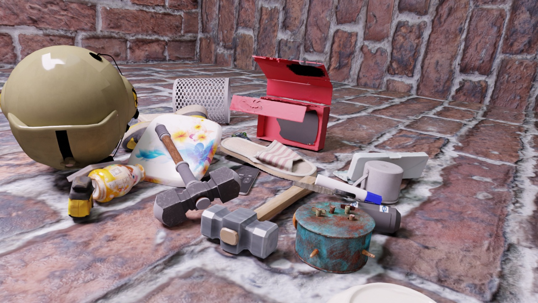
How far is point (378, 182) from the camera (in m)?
0.779
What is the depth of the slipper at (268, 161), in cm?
94.1
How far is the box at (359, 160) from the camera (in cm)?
91.4
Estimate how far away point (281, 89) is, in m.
1.029
